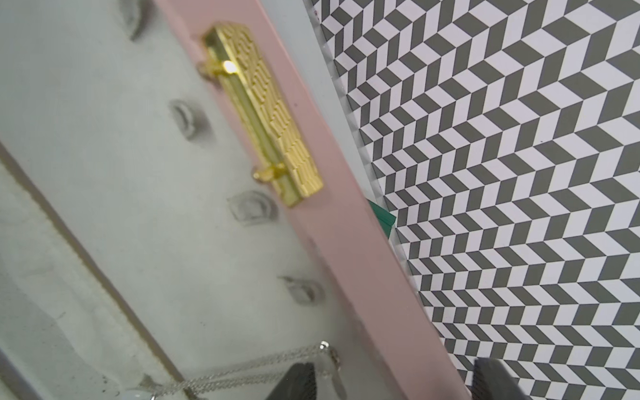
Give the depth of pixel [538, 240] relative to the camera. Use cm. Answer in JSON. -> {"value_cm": 31.0}
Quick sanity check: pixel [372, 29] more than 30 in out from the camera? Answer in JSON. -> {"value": false}
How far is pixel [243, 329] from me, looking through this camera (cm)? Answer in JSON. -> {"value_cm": 11.3}
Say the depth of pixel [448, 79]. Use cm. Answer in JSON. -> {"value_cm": 32.8}
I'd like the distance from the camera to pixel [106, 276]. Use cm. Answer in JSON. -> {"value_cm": 14.3}
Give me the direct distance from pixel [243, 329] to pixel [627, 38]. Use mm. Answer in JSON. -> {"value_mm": 337}
